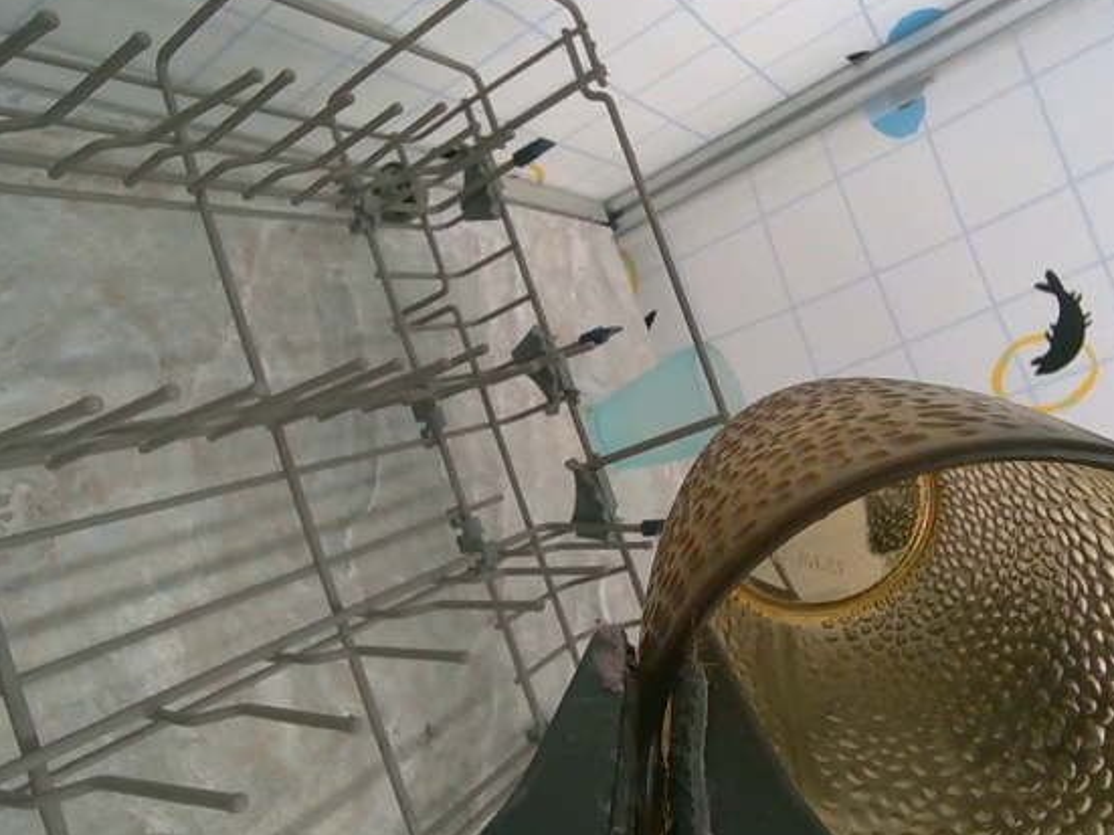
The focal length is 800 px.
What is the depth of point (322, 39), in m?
0.416
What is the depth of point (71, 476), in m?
0.281
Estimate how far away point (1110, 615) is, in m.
0.126
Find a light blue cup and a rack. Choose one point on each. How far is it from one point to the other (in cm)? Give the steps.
Light blue cup: pixel (668, 399), depth ≈ 54.8 cm
Rack: pixel (114, 132), depth ≈ 33.6 cm
Gap across the image ≈ 27.1 cm
Depth gap = 54.8 - 33.6 = 21.2 cm
Total distance = sqrt(gap across the image^2 + depth gap^2) = sqrt(27.1^2 + 21.2^2) = 34.4 cm
